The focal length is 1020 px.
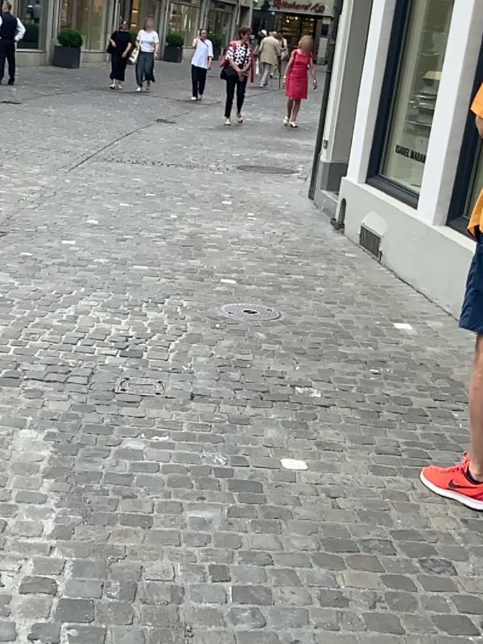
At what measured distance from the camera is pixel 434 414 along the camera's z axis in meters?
4.10

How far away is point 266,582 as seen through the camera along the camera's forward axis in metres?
2.68

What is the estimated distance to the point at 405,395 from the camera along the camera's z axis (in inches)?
168

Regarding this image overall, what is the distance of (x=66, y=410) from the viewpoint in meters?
3.74

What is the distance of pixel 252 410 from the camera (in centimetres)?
393

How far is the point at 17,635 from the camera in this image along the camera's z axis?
2.31 meters

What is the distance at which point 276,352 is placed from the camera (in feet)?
15.3

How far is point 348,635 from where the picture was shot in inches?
97.4

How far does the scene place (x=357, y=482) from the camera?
3.37 meters
